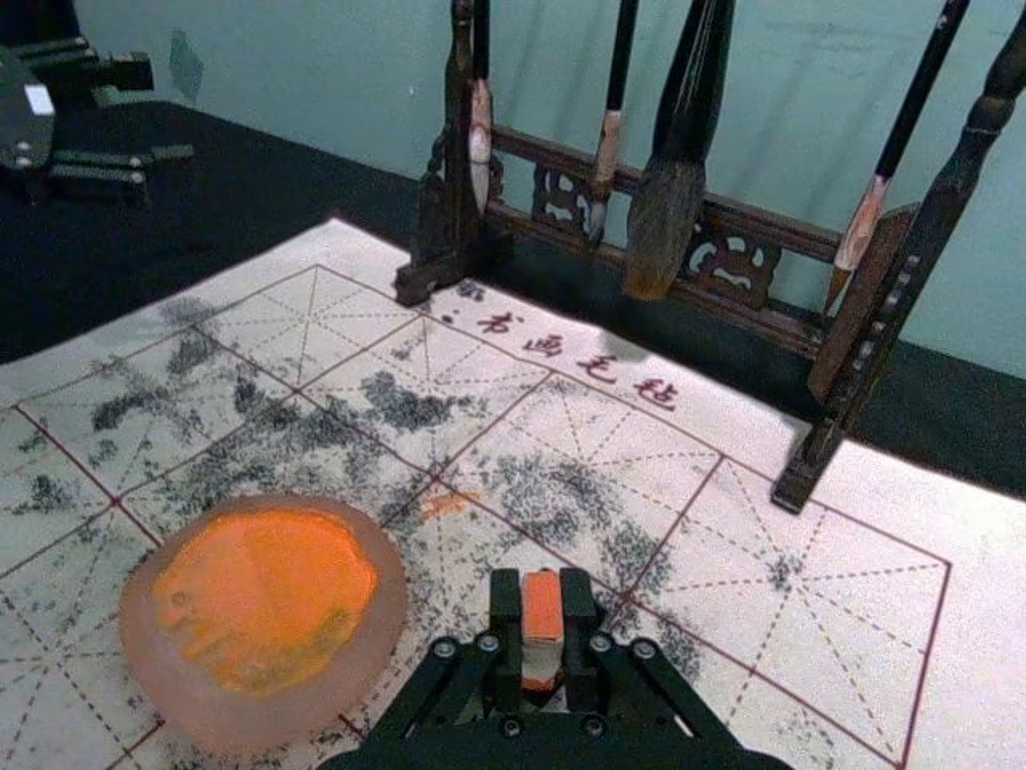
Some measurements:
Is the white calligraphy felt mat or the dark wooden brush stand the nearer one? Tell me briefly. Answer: It's the white calligraphy felt mat.
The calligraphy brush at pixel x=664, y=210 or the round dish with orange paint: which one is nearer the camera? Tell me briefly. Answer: Closer: the round dish with orange paint
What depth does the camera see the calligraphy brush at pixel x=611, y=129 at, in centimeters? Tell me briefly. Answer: 29.4 cm.
